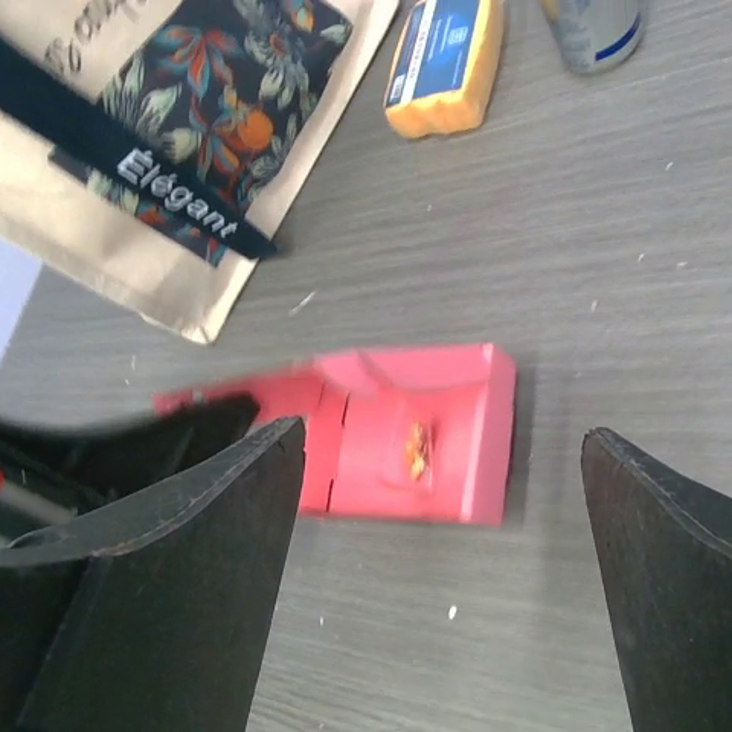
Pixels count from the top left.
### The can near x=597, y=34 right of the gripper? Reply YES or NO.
YES.

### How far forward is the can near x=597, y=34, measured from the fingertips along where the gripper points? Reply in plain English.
28.7 centimeters or so.

